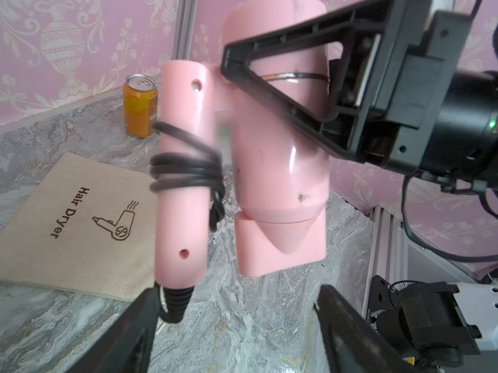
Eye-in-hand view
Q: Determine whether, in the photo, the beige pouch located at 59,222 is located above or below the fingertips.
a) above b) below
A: a
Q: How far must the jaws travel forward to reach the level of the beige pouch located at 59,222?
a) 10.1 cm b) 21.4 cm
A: b
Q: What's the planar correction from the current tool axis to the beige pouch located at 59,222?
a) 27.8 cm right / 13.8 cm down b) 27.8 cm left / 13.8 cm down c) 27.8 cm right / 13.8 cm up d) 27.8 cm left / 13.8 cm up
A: b
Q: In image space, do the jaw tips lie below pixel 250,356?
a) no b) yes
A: a
